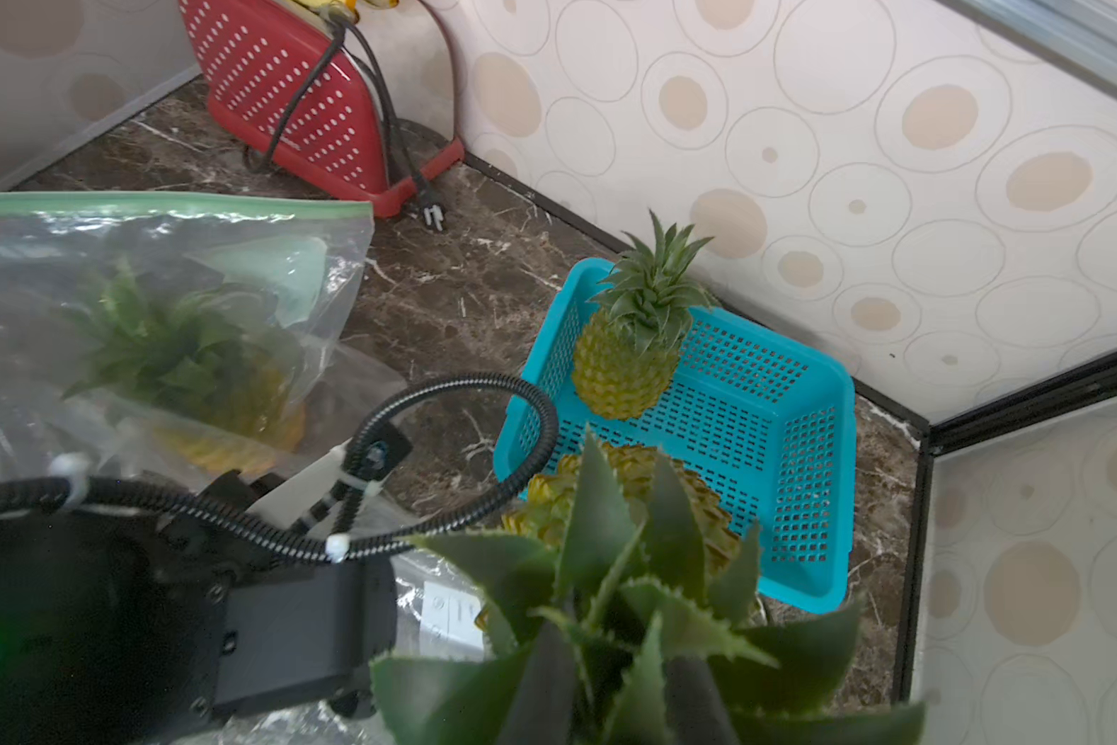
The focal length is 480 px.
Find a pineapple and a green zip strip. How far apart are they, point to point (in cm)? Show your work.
Pineapple: at (626, 356), depth ≈ 46.5 cm
Green zip strip: at (97, 202), depth ≈ 24.8 cm
Offset in the image plane ≈ 29.2 cm
Depth offset = 46.5 - 24.8 = 21.7 cm
Straight-line distance = √(offset in the image plane² + depth offset²) = √(29.2² + 21.7²) = 36.4 cm
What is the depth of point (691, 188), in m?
0.61
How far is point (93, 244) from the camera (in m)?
0.26
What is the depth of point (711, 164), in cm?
57.7
